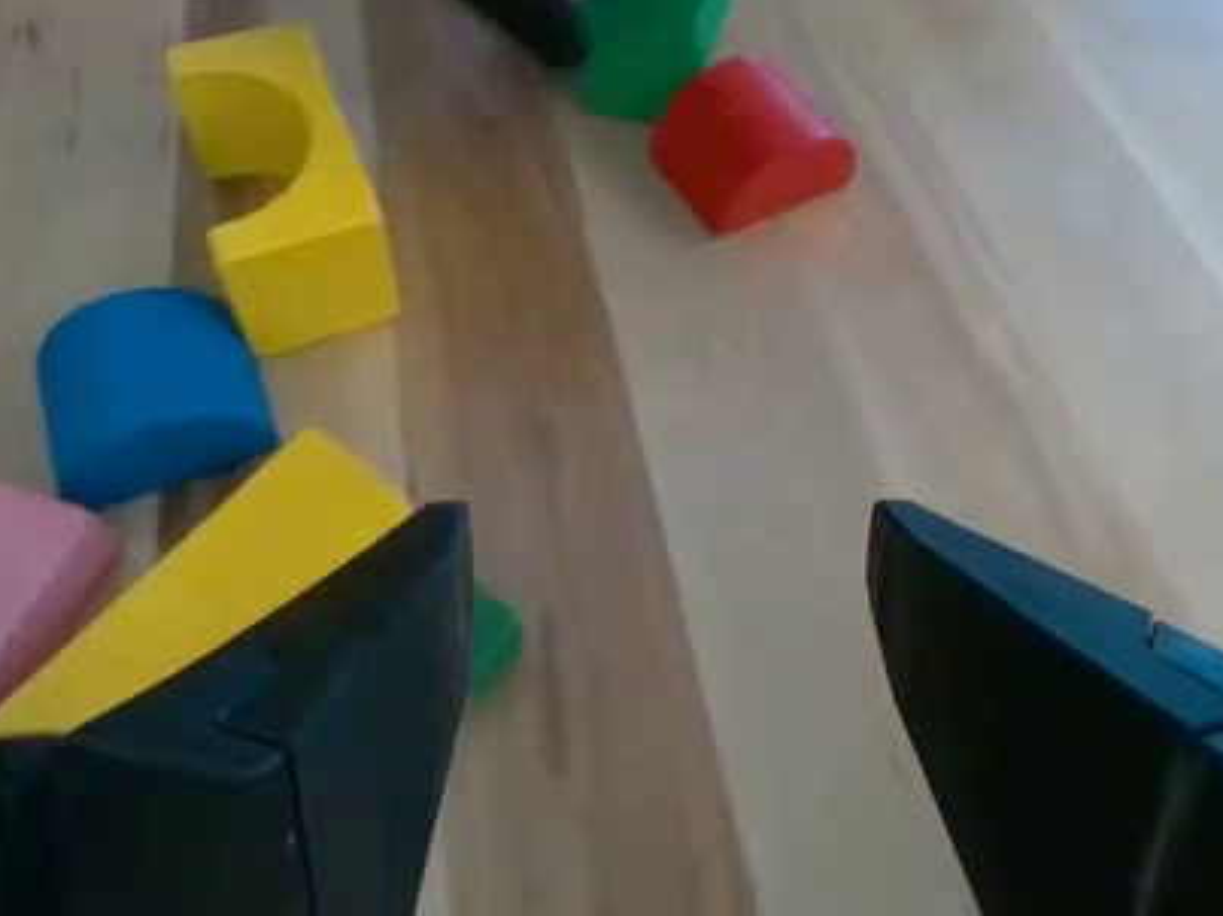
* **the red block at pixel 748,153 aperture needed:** 3.3cm
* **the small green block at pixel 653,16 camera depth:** 22.1cm
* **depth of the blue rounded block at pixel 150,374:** 16.7cm
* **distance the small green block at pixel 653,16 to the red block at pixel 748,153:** 4.0cm
